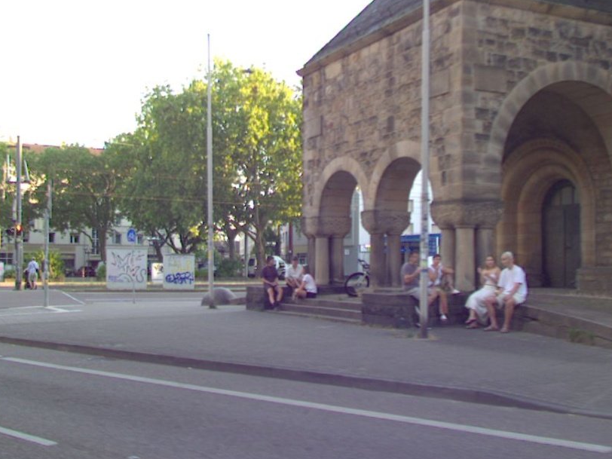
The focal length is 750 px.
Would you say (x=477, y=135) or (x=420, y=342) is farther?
(x=477, y=135)

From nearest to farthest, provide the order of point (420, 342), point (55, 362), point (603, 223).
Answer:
point (55, 362) → point (420, 342) → point (603, 223)

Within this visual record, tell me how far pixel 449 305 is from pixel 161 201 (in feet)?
191

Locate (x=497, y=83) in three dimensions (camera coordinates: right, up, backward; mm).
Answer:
(3905, 2916, -15890)

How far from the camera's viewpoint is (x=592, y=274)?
19221 mm

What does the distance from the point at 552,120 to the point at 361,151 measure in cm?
503

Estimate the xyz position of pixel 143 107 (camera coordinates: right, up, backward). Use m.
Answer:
(-17.30, 12.56, -79.02)

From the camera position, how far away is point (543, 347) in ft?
39.5

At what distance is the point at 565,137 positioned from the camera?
65.0 ft

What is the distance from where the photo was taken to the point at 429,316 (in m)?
14.7

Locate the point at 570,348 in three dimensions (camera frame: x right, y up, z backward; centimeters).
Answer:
(406, -179, -1190)

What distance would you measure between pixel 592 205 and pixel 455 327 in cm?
668

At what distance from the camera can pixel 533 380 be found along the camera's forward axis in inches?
360

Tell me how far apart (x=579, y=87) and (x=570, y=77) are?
81 centimetres

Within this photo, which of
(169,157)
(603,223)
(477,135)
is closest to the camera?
(477,135)

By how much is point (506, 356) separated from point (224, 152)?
58.6 metres

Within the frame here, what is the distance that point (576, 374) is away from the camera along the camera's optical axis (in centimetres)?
949

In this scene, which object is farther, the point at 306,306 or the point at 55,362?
the point at 306,306

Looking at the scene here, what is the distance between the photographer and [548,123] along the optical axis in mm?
19909

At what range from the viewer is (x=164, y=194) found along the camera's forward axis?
68720 mm

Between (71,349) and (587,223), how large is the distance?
13204 millimetres

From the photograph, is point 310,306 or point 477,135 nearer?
point 477,135

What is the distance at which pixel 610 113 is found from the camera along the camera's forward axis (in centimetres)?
1804
